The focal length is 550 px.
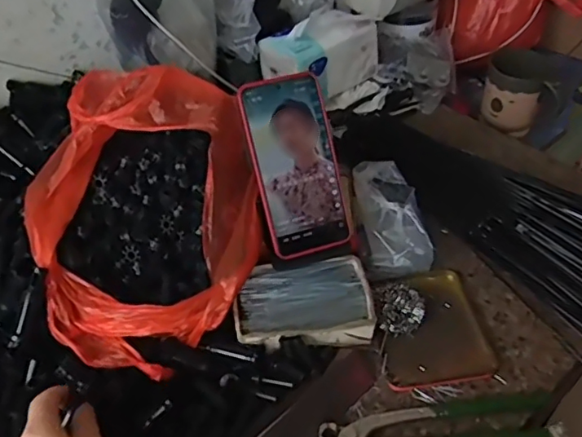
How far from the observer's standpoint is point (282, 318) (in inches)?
20.35

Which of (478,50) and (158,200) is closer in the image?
(158,200)

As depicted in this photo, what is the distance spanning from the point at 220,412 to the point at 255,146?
0.768 ft

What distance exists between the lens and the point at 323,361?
1.595 ft

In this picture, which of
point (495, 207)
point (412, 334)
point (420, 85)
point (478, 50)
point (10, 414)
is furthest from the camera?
point (478, 50)

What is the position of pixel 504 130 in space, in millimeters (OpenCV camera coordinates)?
(324, -134, 828)

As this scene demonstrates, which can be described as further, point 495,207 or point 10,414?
point 495,207

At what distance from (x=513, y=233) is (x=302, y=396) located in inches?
11.19

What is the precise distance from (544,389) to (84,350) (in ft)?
1.314

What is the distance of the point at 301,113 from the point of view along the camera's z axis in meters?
0.511

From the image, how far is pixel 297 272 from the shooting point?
548mm

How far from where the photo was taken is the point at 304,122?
0.513 meters

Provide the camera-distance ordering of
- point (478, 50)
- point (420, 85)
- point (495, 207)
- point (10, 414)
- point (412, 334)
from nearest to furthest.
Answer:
point (10, 414) → point (412, 334) → point (495, 207) → point (420, 85) → point (478, 50)

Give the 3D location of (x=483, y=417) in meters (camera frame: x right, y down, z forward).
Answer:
(0.164, 0.170, 0.465)

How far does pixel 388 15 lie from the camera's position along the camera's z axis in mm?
800

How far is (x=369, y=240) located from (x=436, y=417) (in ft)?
0.607

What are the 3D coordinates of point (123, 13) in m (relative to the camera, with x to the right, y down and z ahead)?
(-0.187, -0.229, 0.611)

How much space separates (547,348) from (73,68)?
2.190 ft

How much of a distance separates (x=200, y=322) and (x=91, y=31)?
18.40 inches

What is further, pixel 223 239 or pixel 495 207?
pixel 495 207

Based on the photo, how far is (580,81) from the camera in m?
1.033

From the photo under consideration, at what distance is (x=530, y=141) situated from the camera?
0.845 metres

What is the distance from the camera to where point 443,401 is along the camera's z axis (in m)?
0.477
